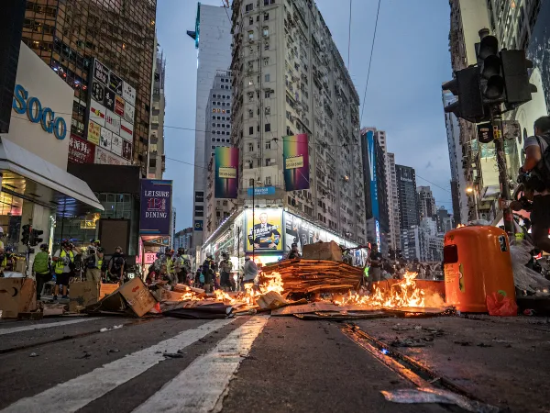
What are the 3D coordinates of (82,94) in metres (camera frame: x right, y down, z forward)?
(-23.23, -13.58, 46.84)

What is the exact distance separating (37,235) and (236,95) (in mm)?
53280

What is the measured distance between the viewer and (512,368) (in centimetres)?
236

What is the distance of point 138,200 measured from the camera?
1298 inches

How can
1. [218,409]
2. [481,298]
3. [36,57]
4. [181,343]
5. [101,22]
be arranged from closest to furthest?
[218,409], [181,343], [481,298], [36,57], [101,22]

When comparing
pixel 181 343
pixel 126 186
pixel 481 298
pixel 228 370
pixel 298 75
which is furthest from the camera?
pixel 298 75

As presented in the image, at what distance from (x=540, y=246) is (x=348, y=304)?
5374 mm

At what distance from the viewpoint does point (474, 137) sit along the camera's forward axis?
44.4 meters

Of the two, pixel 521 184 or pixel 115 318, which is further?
pixel 115 318

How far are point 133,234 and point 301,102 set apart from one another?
40213 millimetres

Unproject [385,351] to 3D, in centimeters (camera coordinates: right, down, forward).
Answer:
(88, 116, 309)

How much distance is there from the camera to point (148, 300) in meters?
7.57

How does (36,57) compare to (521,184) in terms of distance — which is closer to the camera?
(521,184)

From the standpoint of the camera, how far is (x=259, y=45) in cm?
6088

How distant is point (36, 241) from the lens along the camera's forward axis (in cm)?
1509

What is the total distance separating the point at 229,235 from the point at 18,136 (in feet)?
127

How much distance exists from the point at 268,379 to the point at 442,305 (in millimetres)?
6513

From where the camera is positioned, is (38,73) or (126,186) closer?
(38,73)

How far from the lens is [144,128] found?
5800cm

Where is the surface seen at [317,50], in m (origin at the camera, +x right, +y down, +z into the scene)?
(8.40, -30.80, 76.31)

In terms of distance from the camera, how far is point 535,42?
607 inches

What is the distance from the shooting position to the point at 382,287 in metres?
10.3

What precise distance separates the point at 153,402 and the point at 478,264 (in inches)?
235
